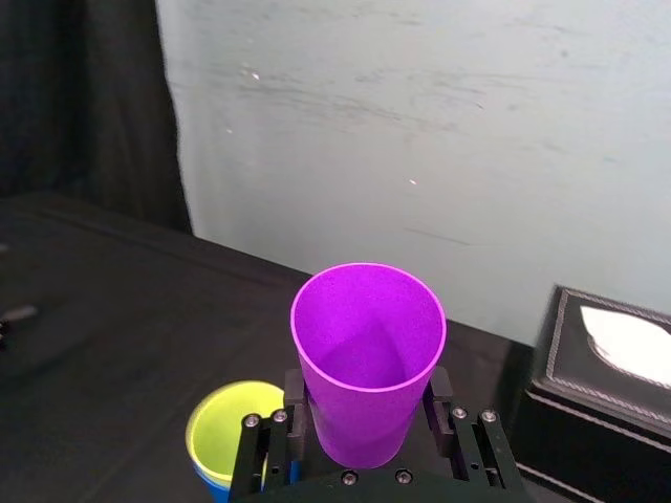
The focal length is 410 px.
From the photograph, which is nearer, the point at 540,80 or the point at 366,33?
the point at 540,80

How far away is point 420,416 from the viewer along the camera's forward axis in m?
0.35

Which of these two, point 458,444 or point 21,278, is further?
point 21,278

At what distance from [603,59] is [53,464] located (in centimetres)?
68.7

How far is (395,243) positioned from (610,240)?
0.33 m

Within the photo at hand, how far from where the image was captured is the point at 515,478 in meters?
0.13

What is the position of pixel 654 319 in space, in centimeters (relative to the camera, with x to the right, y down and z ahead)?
(23.9, 4.6, 31.1)

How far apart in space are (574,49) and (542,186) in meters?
0.17

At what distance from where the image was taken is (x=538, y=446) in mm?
288

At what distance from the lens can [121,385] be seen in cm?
38.0

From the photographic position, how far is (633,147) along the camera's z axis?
51.1 cm

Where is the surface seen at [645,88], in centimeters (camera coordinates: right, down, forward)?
(35.8, -19.9, 48.0)

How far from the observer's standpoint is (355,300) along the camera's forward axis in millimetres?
183

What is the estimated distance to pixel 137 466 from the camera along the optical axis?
31.3 cm

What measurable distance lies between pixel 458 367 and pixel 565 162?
1.118ft

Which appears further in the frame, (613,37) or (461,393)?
(613,37)

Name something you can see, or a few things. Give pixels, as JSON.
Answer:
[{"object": "yellow-green cup", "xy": [233, 430]}, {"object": "purple cup", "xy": [367, 362]}]

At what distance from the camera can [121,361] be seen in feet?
1.33
